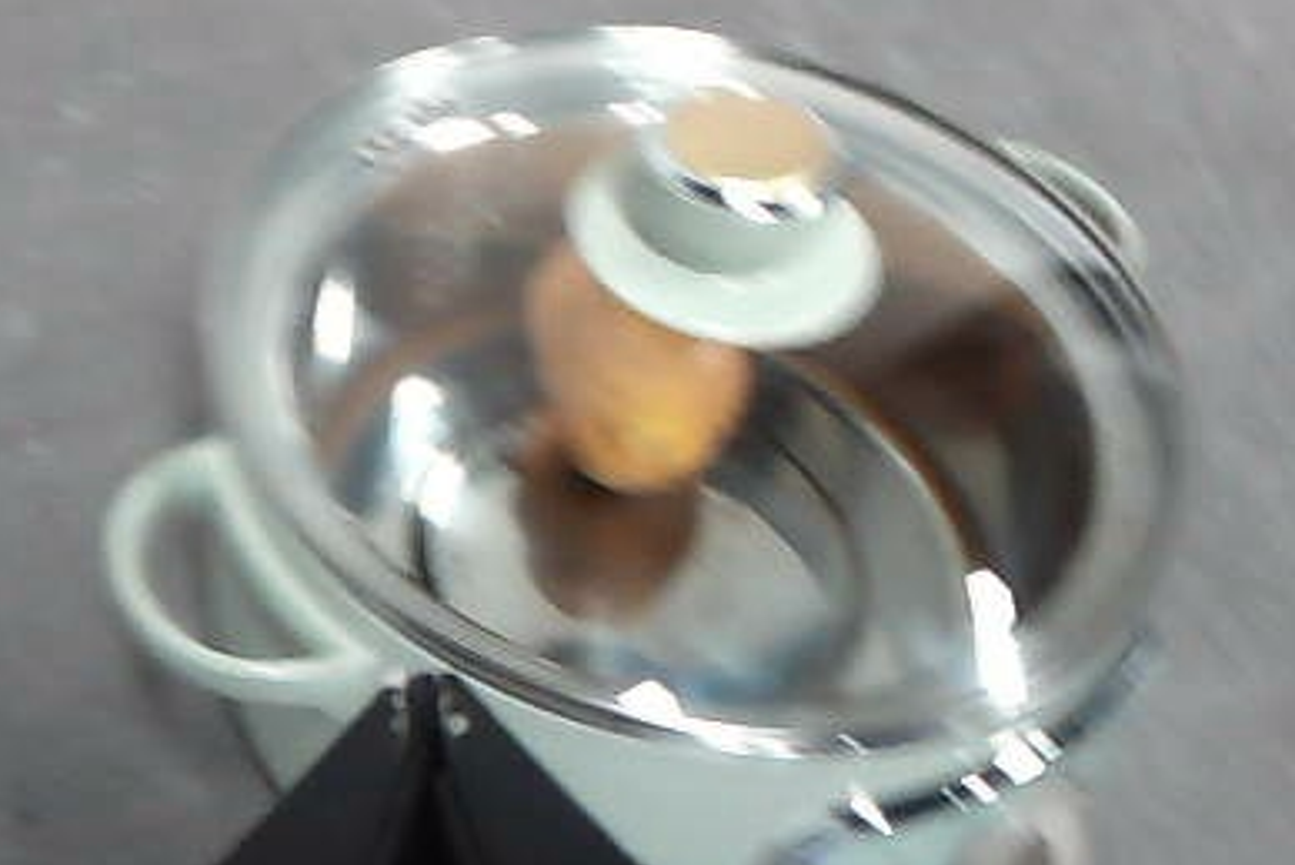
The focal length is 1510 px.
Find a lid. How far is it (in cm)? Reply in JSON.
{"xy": [685, 268], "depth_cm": 33.9}
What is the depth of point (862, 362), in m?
0.462
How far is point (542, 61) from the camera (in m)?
0.439
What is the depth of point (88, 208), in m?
0.600
